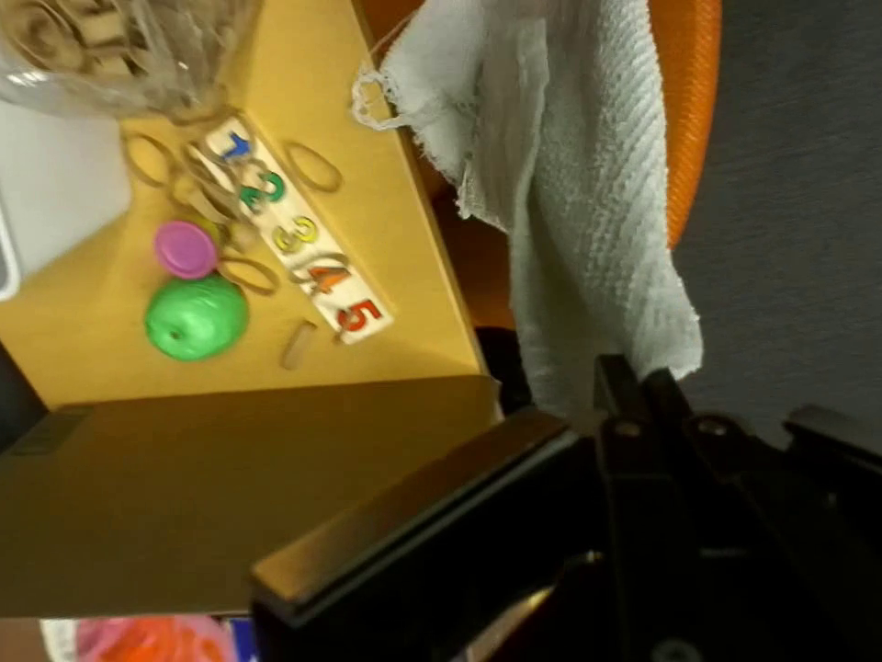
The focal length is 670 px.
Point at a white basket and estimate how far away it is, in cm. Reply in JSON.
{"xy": [52, 171], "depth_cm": 47.5}
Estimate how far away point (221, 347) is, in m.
0.592
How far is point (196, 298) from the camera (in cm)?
56.0
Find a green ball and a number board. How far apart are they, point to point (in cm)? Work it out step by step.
Green ball: at (199, 315), depth ≈ 56.1 cm
Number board: at (293, 231), depth ≈ 58.0 cm
Offset across the image ≈ 10.2 cm
Depth offset = 58.0 - 56.1 = 1.9 cm
Distance = sqrt(offset across the image^2 + depth offset^2) = sqrt(10.2^2 + 1.9^2) = 10.4 cm
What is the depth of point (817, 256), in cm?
139.3
